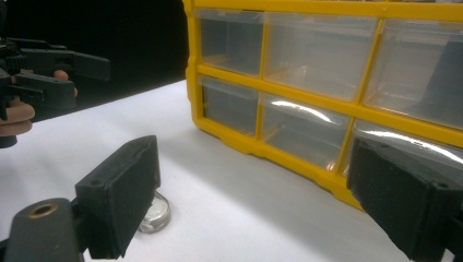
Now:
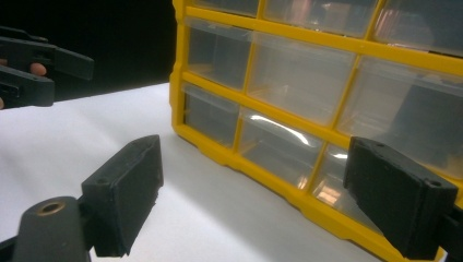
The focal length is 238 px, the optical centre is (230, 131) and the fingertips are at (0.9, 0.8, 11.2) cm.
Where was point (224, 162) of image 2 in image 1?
[248, 150]
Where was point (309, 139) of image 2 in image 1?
[334, 117]
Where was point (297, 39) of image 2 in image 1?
[311, 12]
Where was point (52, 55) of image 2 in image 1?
[72, 60]
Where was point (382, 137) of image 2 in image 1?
[415, 106]
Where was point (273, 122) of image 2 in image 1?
[295, 104]
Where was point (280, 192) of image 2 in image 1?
[308, 176]
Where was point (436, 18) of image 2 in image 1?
out of view
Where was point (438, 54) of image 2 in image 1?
out of view
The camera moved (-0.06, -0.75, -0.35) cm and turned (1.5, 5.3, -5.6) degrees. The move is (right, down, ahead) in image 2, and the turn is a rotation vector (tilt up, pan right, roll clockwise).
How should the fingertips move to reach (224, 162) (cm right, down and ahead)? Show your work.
Match in image 1: (248, 150)
Lens distortion: small
Corrected for the turn = (248, 150) rotated by (-1.5, -5.3, 5.6) degrees = (224, 157)
Shift in y = 157 - 162 = -5 px, too small to triangulate
Depth ~ 36.9 cm
Right of the camera = (x - centre x) * depth / focal length = (224 - 230) * 36.9 / 238 = -0.9 cm
Down from the camera = (y - centre y) * depth / focal length = (162 - 131) * 36.9 / 238 = 4.8 cm
Offset = (right, down, depth) - fingertips = (-0.9, 4.8, 36.9) - (0.9, 0.8, 11.2) = (-1.8, 4.0, 25.7) cm
Is that point where the fingertips would close? no
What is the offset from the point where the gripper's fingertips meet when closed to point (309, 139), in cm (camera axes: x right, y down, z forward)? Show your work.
Match in image 1: (334, 117)
Lens distortion: small
Corrected for the turn = (334, 117) rotated by (-1.5, -5.3, 5.6) degrees = (309, 132)
Shift in y = 132 - 139 = -7 px, too small to triangulate
Depth ~ 27.3 cm
Right of the camera = (x - centre x) * depth / focal length = (309 - 230) * 27.3 / 238 = 9.1 cm
Down from the camera = (y - centre y) * depth / focal length = (139 - 131) * 27.3 / 238 = 0.9 cm
Offset = (right, down, depth) - fingertips = (9.1, 0.9, 27.3) - (0.9, 0.8, 11.2) = (8.2, 0.1, 16.1) cm
Is that point where the fingertips would close? no
